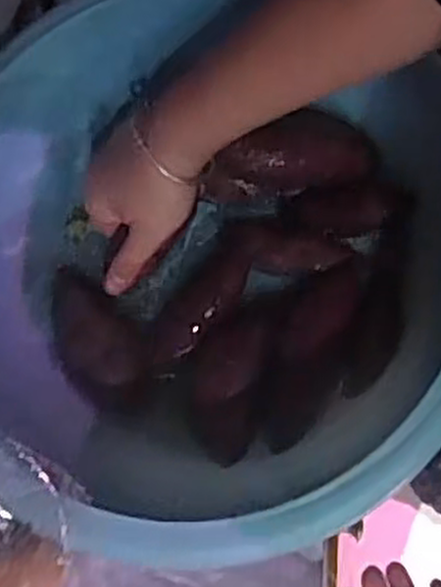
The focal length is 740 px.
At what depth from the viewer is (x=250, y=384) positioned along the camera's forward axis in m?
0.564

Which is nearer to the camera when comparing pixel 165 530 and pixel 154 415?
pixel 165 530

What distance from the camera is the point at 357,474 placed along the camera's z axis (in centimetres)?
42.9

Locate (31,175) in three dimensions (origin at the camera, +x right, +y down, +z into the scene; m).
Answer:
(-0.142, -0.092, 0.583)

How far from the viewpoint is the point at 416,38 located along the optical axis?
1.264 ft

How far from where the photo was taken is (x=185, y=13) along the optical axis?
0.540 m

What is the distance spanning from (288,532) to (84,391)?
201 mm

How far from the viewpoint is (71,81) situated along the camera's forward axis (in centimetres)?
56.2

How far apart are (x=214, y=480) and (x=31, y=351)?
0.166 meters

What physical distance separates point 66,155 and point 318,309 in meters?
0.234

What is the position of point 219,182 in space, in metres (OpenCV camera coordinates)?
(-0.001, -0.086, 0.574)

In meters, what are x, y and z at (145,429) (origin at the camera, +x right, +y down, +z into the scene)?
(-0.050, 0.092, 0.561)

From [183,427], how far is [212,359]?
5.1 centimetres

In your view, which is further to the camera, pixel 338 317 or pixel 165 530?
pixel 338 317

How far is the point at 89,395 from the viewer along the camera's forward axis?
56.9cm

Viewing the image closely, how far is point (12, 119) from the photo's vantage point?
1.777 feet

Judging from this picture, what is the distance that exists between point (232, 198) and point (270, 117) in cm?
14.7

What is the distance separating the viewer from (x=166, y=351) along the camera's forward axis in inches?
22.65

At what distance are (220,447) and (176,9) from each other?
31.7 centimetres

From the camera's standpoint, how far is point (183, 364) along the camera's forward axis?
1.881ft
